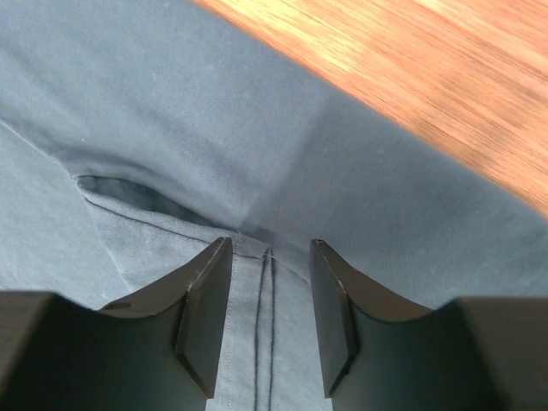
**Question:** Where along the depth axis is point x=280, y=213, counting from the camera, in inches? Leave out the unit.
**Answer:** 6.4

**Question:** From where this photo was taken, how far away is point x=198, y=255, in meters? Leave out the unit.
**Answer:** 0.119

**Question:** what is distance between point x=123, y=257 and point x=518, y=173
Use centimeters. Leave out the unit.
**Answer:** 19.2

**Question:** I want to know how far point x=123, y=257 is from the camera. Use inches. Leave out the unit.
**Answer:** 7.4

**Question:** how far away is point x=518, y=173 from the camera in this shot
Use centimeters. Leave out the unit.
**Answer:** 12.8

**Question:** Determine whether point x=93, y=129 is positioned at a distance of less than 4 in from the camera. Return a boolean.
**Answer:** false

